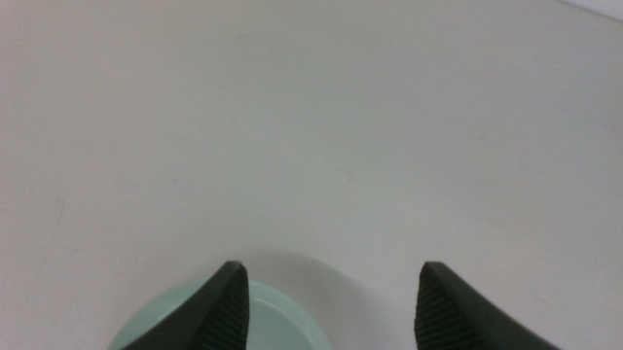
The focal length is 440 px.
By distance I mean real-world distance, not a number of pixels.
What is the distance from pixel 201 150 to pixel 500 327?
30.6 centimetres

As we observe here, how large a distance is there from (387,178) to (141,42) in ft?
0.829

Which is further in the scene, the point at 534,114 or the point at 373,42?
the point at 373,42

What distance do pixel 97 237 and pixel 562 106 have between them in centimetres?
36.8

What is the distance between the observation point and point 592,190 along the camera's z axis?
1.005 ft

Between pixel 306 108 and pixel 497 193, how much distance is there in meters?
0.158

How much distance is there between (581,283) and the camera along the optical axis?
0.958 ft

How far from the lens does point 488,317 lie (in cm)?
8.6

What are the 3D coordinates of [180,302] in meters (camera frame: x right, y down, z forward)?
(-0.090, 0.091, 0.321)

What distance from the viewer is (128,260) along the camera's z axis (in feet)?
1.115

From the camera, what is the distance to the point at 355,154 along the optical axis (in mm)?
339

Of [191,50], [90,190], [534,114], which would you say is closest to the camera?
[534,114]

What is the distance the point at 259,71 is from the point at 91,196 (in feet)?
0.564

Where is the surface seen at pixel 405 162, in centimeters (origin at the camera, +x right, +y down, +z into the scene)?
(7.5, -1.1, 33.1)

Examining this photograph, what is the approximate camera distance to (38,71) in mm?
406

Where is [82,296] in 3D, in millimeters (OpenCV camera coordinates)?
(-169, 91, 336)

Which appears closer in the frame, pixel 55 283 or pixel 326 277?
pixel 326 277

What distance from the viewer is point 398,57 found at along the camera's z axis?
0.359 meters

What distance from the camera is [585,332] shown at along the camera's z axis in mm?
283

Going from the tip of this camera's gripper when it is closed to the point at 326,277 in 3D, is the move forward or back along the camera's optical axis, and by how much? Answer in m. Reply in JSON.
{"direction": "forward", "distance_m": 0.197}

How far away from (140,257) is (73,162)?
106mm

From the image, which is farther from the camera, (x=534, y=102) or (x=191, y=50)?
(x=191, y=50)

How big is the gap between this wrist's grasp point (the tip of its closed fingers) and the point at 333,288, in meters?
0.200

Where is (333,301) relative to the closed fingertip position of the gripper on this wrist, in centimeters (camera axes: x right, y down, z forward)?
(1.3, 5.6, 19.1)

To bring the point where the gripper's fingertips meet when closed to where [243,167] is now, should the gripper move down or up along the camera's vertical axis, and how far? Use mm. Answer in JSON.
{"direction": "up", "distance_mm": 40}

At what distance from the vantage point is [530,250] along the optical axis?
0.302 metres

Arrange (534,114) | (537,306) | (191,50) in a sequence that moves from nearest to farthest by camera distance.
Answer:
(537,306) < (534,114) < (191,50)
